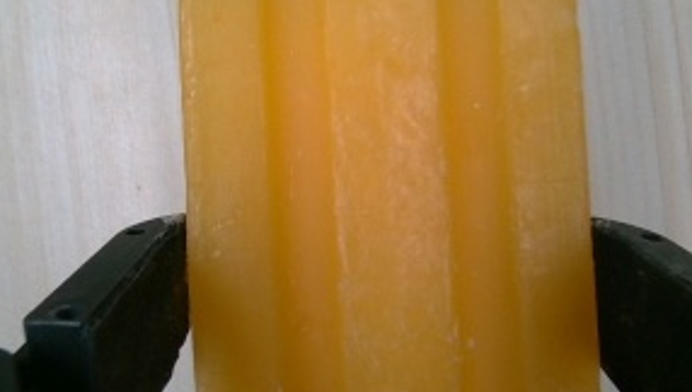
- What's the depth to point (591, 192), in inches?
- Approx. 7.0 inches
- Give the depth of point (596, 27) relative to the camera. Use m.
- Approx. 0.180 metres
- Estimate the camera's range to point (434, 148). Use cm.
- Approx. 9.1 centimetres
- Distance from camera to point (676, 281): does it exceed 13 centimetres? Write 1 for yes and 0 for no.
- 0
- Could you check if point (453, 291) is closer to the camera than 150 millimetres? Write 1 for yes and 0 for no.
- 1
